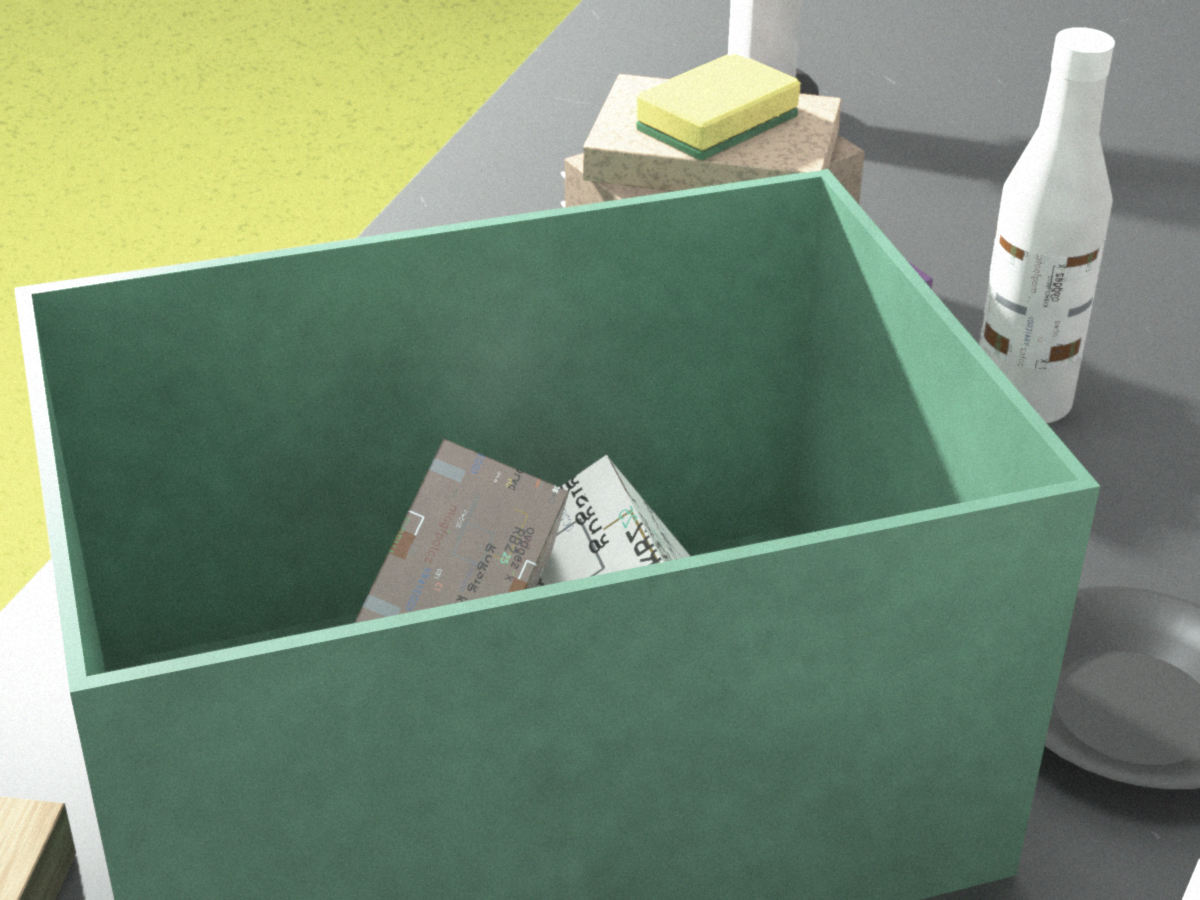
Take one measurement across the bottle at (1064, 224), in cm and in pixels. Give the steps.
Physical size ≈ 5.8 cm
Edge pixels: (1000, 212), (1105, 233)
Apparent size = sqrt((1105 - 1000)^2 + (233 - 212)^2) = 107 px
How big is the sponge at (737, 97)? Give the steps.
Physical size ≈ 9.3 cm
Edge pixels: (650, 135), (789, 76)
Apparent size = sqrt((789 - 650)^2 + (135 - 76)^2) = 151 px
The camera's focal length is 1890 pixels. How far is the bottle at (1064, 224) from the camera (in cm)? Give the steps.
Distance from the camera = focal length * physical size / apparent size = 1890 * 5.8 / 107 = 102.4 cm
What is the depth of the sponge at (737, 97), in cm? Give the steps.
Distance from the camera = focal length * physical size / apparent size = 1890 * 9.3 / 151 = 116.4 cm
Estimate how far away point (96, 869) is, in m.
0.842
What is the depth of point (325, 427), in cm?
90.2
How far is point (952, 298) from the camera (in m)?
1.232
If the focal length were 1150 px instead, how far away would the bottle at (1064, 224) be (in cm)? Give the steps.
Distance from the camera = focal length * physical size / apparent size = 1150 * 5.8 / 107 = 62.3 cm
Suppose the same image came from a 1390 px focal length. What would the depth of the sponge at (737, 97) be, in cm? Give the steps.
Distance from the camera = focal length * physical size / apparent size = 1390 * 9.3 / 151 = 85.6 cm
